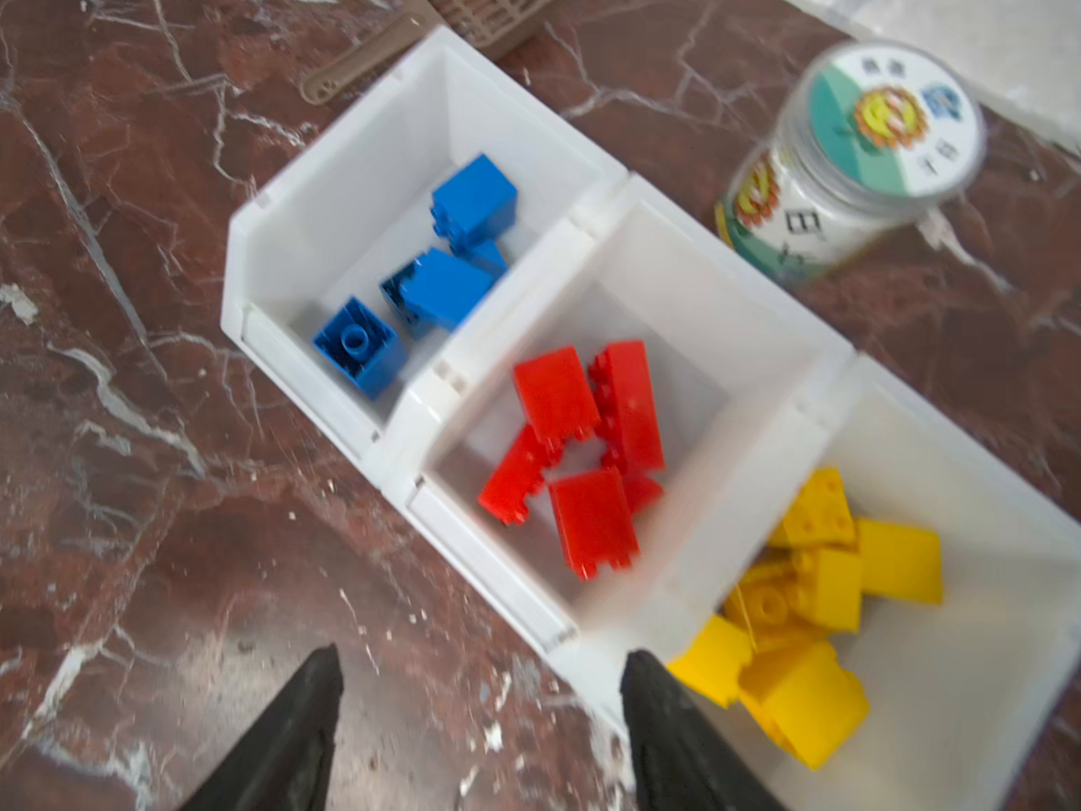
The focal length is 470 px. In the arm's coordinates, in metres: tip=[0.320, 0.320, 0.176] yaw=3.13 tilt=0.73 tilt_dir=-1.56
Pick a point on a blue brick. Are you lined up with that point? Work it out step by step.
Blue brick: at (360, 343)
Where the gripper would land, going straight down: (476, 591)
Gap right in the picture ≈ -0.061 m
Gap up in the picture ≈ 0.116 m
Picture right, in the arm's axes = (cos(yaw), sin(yaw)) = (cos(3.13), sin(3.13)) = (-1.000, 0.012)
Picture up, in the arm's axes = (-sin(yaw), cos(yaw)) = (-0.012, -1.000)
Move = gap right × picture right + gap up × picture up = -0.061 × (-1.000, 0.012) + 0.116 × (-0.012, -1.000) = (0.060, -0.117) m
Goal = tip + move = (0.320, 0.320) + (0.060, -0.117) = (0.380, 0.203) m
Distance to move = √(0.060² + (-0.117)²) = 0.131 m
Lined up (within 0.02 m)? 0.131 ≥ 0.02, so no
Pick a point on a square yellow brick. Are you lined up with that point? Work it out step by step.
Square yellow brick: at (899, 550)
Where the gripper would land, going straight down: (476, 591)
Gap right in the picture ≈ 0.203 m
Gap up in the picture ≈ 0.017 m
Picture right, in the arm's axes = (cos(yaw), sin(yaw)) = (cos(3.13), sin(3.13)) = (-1.000, 0.012)
Picture up, in the arm's axes = (-sin(yaw), cos(yaw)) = (-0.012, -1.000)
Move = gap right × picture right + gap up × picture up = 0.203 × (-1.000, 0.012) + 0.017 × (-0.012, -1.000) = (-0.203, -0.015) m
Goal = tip + move = (0.320, 0.320) + (-0.203, -0.015) = (0.117, 0.305) m
Distance to move = √((-0.203)² + (-0.015)²) = 0.204 m
Lined up (within 0.02 m)? 0.204 ≥ 0.02, so no
